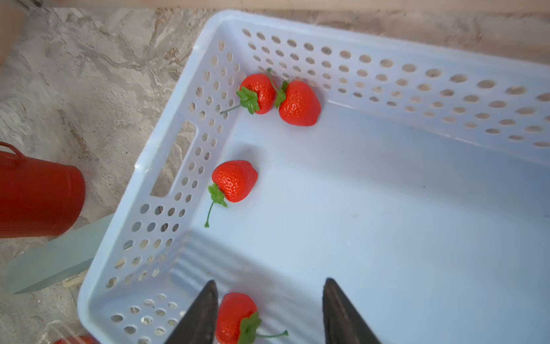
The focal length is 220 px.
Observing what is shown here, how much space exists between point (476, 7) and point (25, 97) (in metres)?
0.68

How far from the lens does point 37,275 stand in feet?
0.71

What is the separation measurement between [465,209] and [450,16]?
0.19 meters

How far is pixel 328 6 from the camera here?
268 millimetres

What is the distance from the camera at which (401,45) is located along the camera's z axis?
14.7 centimetres

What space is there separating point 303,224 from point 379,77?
0.448 ft

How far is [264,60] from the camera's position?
22.0cm

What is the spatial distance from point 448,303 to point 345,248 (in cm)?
8.4

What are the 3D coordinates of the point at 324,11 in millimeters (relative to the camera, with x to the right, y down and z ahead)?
(60, -183, 268)

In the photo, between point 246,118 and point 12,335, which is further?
point 12,335

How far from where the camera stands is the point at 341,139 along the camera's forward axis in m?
0.22

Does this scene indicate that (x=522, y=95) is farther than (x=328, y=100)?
No

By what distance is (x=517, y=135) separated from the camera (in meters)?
0.17

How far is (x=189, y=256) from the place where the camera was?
0.24 meters

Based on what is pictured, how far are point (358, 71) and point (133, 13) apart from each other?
0.39m

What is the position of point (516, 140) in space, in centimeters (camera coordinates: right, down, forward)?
(18.3, -2.3, 17.1)

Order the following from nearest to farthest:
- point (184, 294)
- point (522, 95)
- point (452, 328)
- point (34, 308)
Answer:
1. point (522, 95)
2. point (452, 328)
3. point (184, 294)
4. point (34, 308)

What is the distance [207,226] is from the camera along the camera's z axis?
0.794ft

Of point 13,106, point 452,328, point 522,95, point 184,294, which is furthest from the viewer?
point 13,106

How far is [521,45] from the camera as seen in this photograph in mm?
209

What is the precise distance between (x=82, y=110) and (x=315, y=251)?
1.299ft

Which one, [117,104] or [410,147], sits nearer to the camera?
[410,147]

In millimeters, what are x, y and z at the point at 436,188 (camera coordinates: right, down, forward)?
(139, 13, 195)
